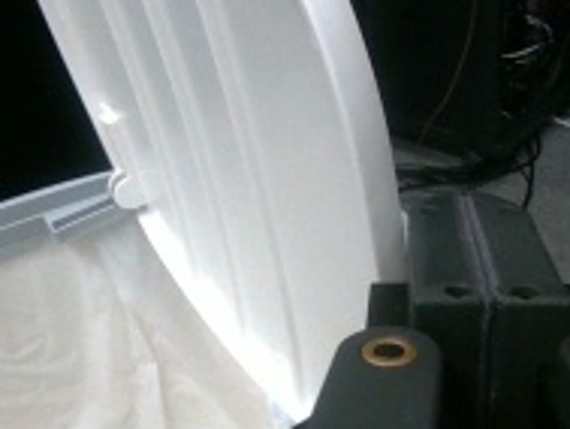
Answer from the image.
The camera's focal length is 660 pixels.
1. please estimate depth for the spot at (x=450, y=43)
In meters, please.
approximately 1.41 m
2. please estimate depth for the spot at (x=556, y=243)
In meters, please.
approximately 1.48 m
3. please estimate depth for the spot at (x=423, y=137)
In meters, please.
approximately 1.70 m
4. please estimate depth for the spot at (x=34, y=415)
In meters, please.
approximately 0.28 m
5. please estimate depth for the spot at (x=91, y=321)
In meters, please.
approximately 0.27 m
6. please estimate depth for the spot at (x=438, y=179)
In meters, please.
approximately 1.71 m
